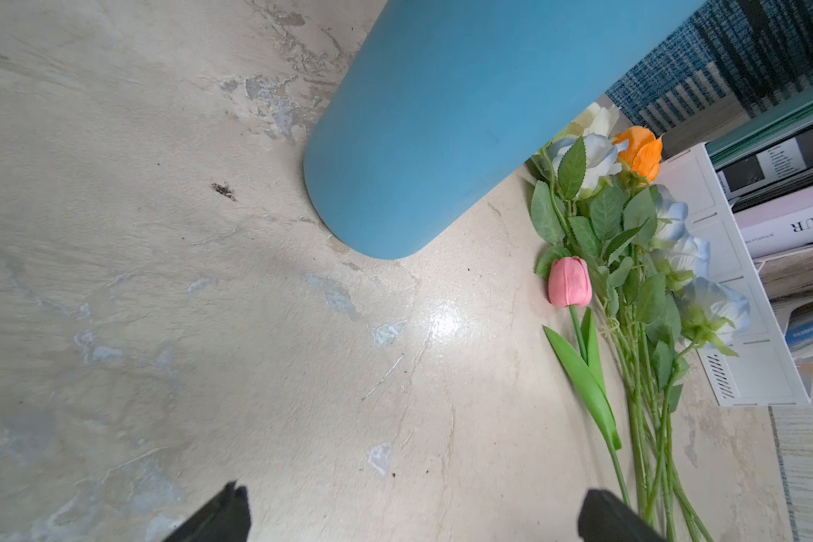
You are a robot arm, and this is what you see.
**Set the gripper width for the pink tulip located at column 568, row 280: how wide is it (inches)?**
About 1.4 inches

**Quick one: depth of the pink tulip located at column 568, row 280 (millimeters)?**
About 308 millimeters

